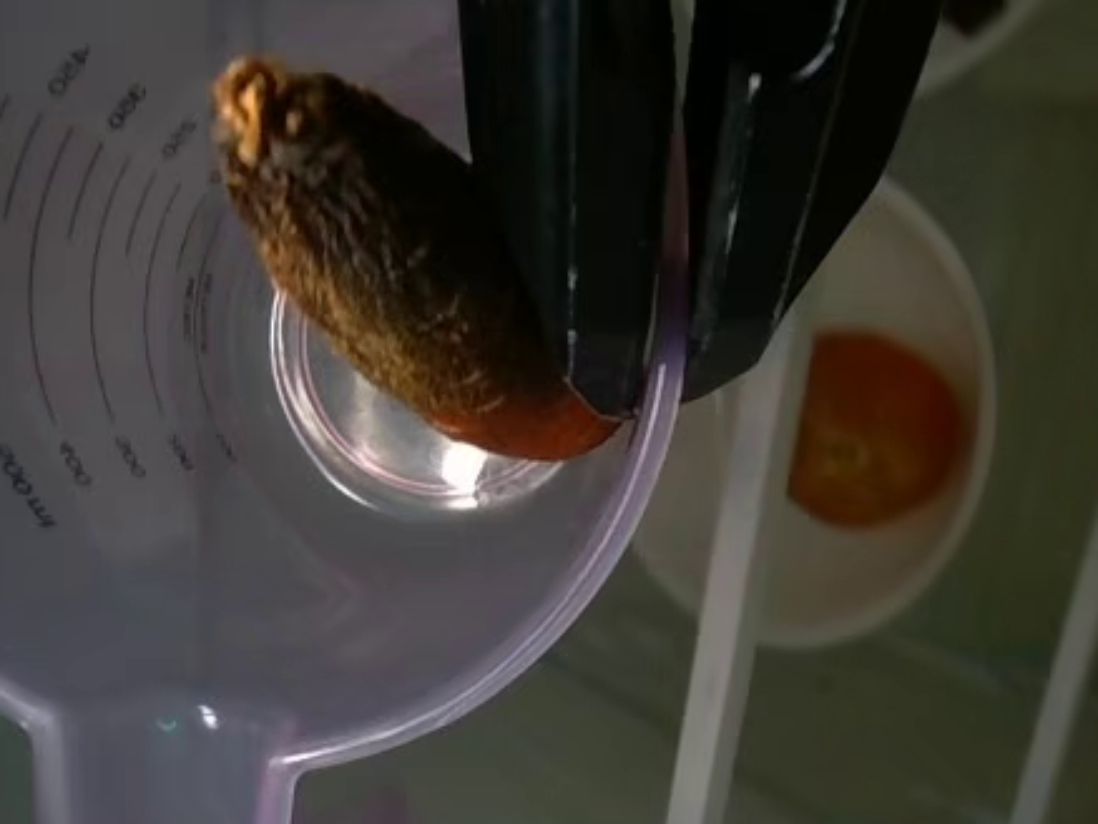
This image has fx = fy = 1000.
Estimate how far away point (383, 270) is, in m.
0.084
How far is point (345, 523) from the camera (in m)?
0.163
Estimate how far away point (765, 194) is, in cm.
6.9
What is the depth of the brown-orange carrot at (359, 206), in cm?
9.2
